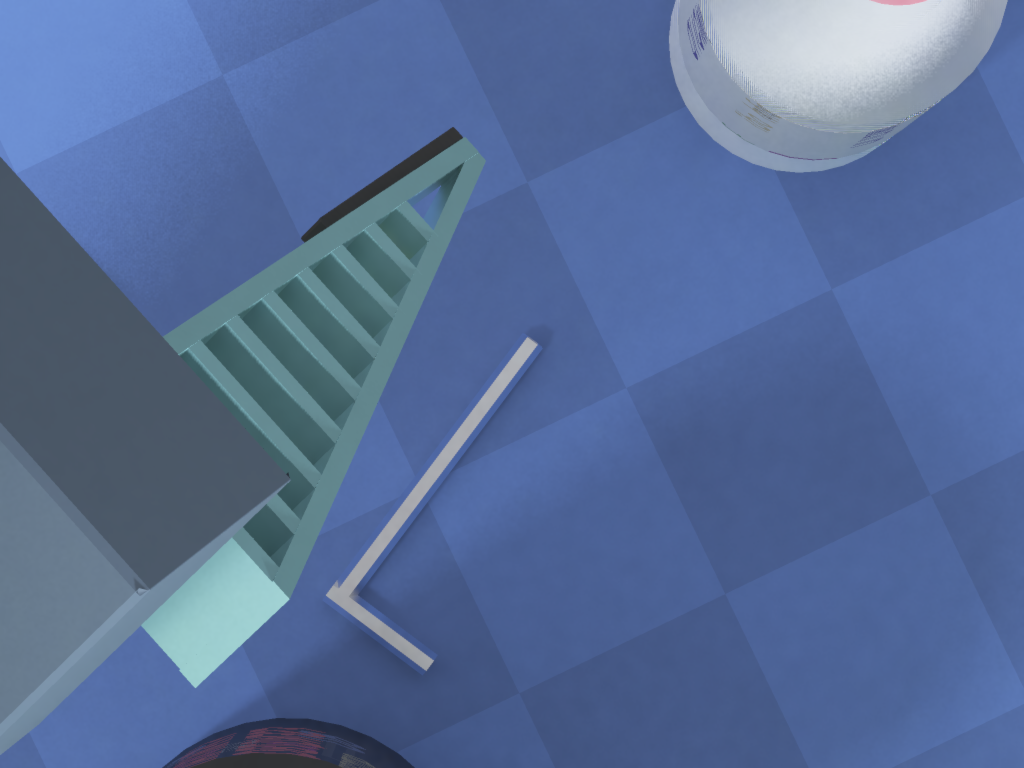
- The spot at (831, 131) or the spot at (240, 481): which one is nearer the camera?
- The spot at (240, 481)
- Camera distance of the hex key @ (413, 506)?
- 98.6cm
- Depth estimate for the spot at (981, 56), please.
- 85.6cm
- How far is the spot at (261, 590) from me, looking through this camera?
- 54.7cm
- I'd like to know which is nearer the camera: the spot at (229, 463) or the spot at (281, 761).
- The spot at (229, 463)
